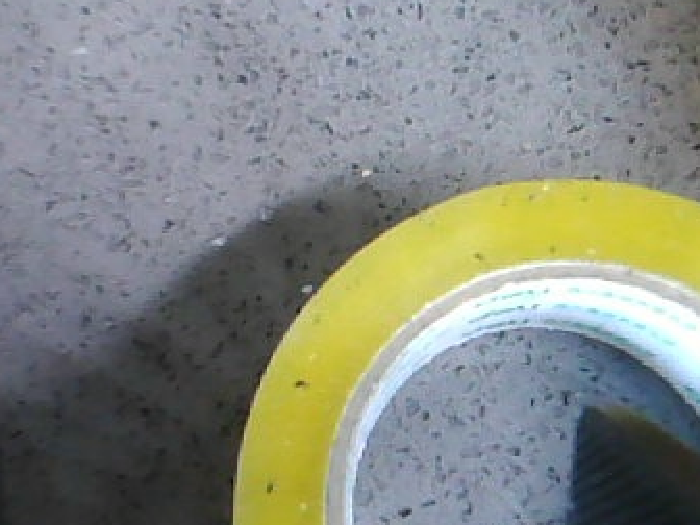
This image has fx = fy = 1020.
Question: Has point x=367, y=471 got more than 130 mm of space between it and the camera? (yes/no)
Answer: yes

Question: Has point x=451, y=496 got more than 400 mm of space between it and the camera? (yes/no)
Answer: no

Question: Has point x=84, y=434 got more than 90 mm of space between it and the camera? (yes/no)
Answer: yes

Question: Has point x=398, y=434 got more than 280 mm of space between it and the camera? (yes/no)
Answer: no

